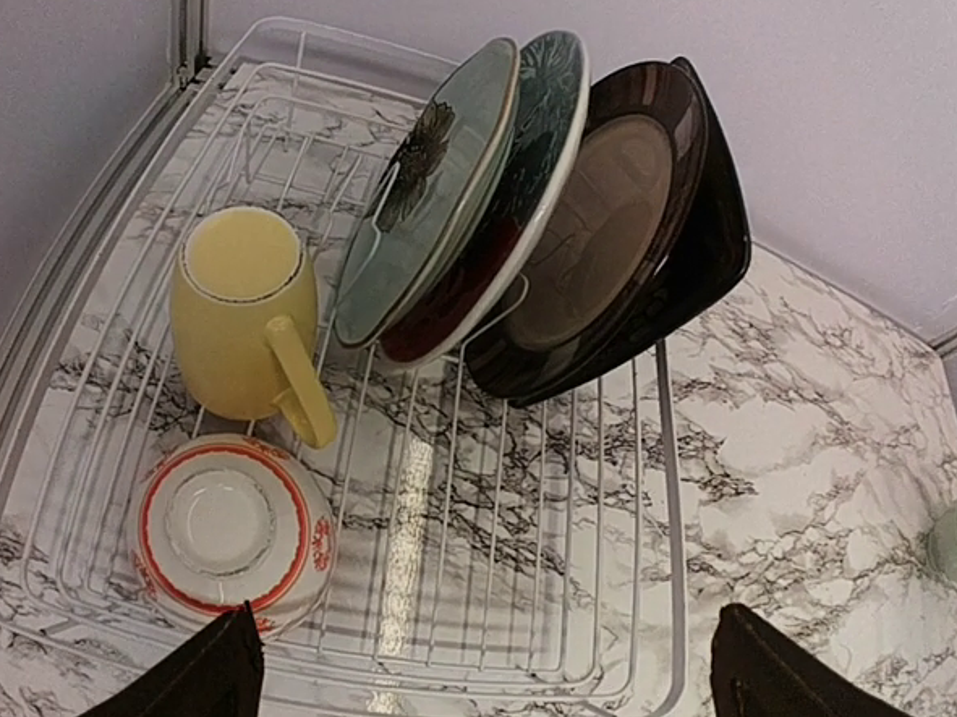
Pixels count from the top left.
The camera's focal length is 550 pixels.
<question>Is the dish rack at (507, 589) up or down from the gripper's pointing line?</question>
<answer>down</answer>
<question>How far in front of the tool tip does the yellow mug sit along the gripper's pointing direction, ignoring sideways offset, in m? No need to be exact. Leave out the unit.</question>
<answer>0.14</answer>
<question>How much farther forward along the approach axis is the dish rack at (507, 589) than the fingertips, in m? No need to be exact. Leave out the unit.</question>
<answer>0.17</answer>
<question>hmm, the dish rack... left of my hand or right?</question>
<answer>right</answer>
